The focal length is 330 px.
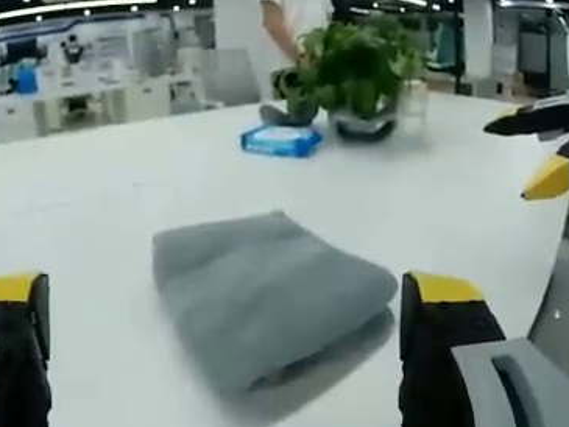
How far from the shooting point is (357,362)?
249mm

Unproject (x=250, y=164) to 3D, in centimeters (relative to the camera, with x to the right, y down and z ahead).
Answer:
(-6.9, -10.0, 66.6)

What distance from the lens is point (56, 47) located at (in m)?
3.960

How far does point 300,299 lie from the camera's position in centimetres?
26.5

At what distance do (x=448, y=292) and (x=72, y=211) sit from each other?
20.60 inches

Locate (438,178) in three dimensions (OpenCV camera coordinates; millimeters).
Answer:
(297, -51, 584)

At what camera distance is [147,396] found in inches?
8.15

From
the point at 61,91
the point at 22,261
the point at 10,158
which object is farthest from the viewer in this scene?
the point at 61,91

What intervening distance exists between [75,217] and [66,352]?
0.276m

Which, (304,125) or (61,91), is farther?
(61,91)

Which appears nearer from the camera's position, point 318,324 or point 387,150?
point 318,324

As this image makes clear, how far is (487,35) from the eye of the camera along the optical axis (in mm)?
4195

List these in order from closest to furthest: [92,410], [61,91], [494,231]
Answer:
[92,410] → [494,231] → [61,91]

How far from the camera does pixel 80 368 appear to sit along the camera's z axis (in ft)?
0.704

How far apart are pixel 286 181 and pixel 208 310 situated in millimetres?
362

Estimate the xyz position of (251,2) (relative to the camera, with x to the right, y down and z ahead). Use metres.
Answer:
(-0.308, -2.449, 3.300)

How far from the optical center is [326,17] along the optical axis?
5.434 ft

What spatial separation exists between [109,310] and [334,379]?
0.212m

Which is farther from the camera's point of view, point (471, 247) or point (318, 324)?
point (471, 247)

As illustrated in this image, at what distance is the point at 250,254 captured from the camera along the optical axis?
12.37 inches

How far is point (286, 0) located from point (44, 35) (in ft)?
15.748

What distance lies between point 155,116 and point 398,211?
2630 mm

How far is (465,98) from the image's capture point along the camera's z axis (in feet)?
4.912
